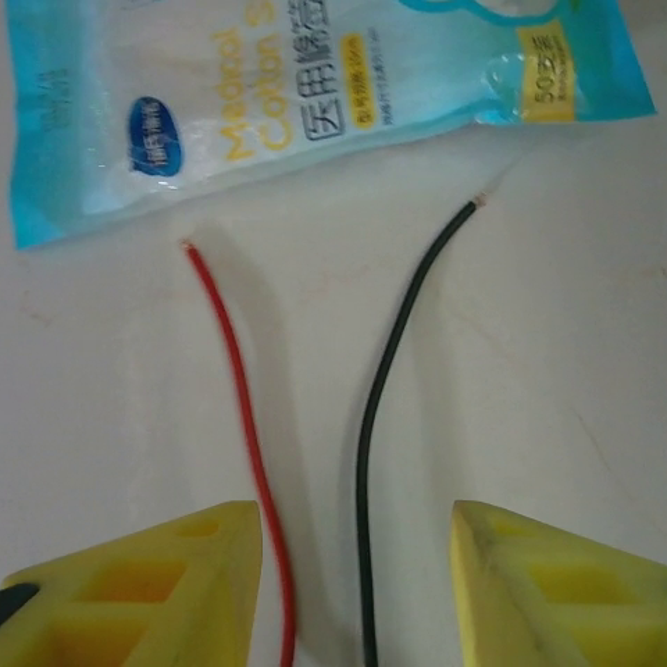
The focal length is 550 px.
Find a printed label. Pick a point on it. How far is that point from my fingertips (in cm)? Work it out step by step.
Where the fingertips would meet: at (356, 528), depth ≈ 9.4 cm
Printed label: at (550, 75), depth ≈ 13.8 cm
Forward = object depth − fingertip depth = 13.8 − 9.4 = 4.4 cm
Right of the fingertips ≈ 5.0 cm
Down from the fingertips ≈ -9.9 cm
Total distance = √(forward² + right² + down²) = √(4.4² + 5.0² + (-9.9)²) = 11.9 cm
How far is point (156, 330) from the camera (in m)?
0.150
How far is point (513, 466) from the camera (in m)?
0.137
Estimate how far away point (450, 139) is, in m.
0.154
